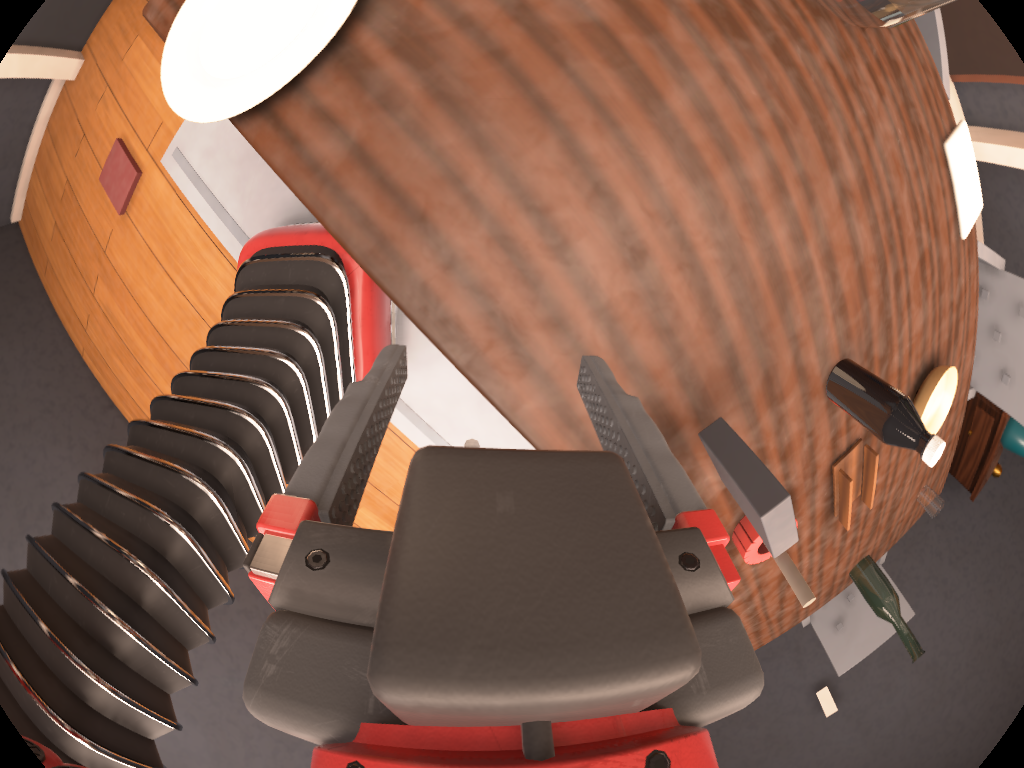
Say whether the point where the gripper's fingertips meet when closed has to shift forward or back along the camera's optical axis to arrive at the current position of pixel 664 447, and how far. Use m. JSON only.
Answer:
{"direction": "back", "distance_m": 0.061}

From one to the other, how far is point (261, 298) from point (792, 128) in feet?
3.223

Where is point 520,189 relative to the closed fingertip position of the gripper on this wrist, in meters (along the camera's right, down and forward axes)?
(0.016, -0.156, 0.109)

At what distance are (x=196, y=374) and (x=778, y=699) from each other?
392.9 cm

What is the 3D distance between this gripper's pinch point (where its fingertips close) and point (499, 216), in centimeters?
17.9

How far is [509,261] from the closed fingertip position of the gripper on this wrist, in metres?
0.169

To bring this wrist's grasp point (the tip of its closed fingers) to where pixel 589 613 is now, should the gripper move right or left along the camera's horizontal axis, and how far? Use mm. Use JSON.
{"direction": "right", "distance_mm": 16}

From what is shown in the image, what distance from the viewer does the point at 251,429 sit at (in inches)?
18.80

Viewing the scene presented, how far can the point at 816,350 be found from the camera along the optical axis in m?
0.356

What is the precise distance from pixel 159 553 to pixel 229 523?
124 mm

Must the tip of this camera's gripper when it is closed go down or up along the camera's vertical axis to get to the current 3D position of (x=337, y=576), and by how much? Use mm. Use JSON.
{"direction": "down", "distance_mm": 40}

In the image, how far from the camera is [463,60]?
0.221 metres

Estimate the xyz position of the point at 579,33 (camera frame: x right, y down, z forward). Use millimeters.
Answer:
(59, -308, 210)

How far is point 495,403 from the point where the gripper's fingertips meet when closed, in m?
0.202

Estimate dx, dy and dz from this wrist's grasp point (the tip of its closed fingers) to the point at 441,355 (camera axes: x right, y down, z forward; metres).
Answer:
(-0.217, -0.083, 0.978)

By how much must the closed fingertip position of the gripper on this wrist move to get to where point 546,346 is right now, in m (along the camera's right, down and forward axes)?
(0.041, -0.027, 0.174)

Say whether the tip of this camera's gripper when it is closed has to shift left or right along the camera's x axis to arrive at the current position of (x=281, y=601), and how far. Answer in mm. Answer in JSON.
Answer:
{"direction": "left", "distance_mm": 28}

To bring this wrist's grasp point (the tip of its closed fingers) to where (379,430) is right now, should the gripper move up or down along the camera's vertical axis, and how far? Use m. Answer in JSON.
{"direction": "down", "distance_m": 0.025}

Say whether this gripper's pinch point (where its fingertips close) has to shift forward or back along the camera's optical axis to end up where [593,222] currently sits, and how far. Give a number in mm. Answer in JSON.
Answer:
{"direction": "forward", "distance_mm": 124}

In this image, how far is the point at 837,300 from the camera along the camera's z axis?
12.82 inches
